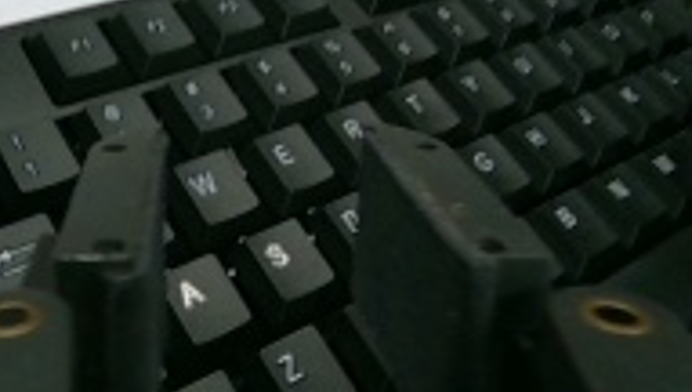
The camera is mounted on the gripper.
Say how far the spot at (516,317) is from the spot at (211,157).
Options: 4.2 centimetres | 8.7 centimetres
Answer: 8.7 centimetres
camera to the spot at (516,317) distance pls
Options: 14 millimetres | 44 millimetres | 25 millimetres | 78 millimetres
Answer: 78 millimetres
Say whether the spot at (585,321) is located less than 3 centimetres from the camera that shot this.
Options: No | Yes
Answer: No
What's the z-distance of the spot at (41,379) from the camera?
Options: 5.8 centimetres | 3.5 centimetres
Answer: 5.8 centimetres
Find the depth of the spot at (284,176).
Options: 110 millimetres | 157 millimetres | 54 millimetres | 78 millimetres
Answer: 157 millimetres
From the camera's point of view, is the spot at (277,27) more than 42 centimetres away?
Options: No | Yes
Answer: No
